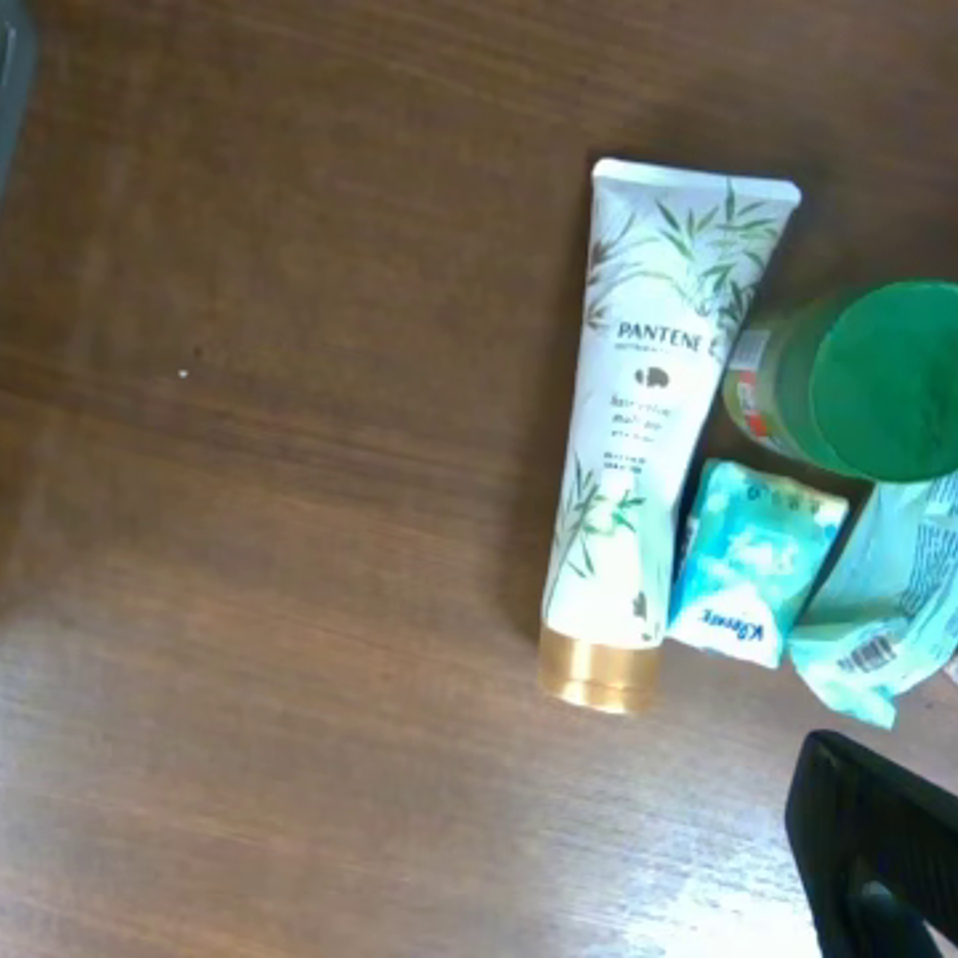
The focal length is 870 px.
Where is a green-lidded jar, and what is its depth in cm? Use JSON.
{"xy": [874, 376], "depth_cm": 27.4}
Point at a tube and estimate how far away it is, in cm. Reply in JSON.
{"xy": [690, 224], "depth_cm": 32.6}
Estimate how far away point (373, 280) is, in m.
0.36
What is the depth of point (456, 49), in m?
0.34
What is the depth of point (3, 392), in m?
0.37
